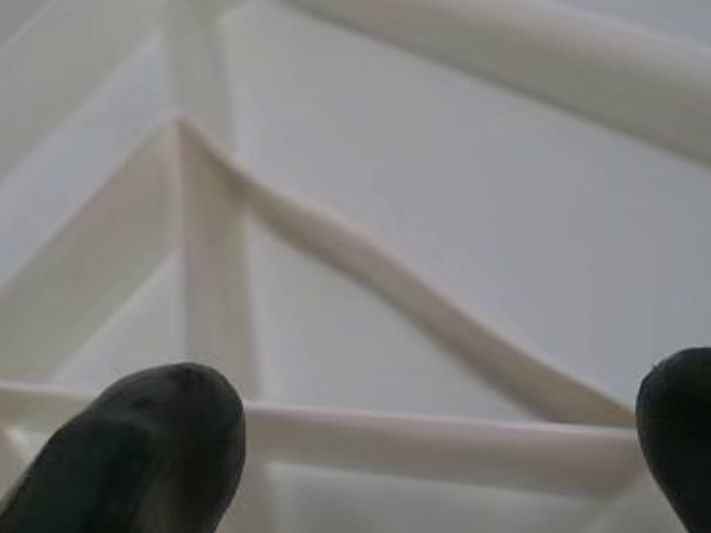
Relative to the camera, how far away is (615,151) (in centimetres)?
16.1

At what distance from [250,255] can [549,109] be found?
7.4cm

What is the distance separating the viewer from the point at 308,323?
0.551 feet

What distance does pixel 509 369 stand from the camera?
140 millimetres

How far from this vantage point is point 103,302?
184mm

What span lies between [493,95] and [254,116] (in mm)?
63

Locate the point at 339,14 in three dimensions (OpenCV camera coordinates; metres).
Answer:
(-0.004, -0.066, 0.216)

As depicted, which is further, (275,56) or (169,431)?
(275,56)

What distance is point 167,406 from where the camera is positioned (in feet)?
0.272

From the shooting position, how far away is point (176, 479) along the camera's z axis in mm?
77

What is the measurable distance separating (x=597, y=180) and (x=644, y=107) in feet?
0.058

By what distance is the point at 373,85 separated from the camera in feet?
0.654

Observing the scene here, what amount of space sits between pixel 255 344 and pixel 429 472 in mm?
52

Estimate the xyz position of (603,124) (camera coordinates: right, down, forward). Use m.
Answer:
(0.051, -0.029, 0.165)

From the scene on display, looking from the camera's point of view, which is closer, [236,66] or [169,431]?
[169,431]

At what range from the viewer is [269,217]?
0.186m

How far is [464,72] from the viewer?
7.41 inches

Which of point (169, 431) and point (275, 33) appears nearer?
point (169, 431)

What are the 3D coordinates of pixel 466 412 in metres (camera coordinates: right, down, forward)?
(0.020, 0.026, 0.140)

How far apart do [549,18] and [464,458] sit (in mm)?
100

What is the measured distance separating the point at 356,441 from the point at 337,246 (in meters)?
0.047
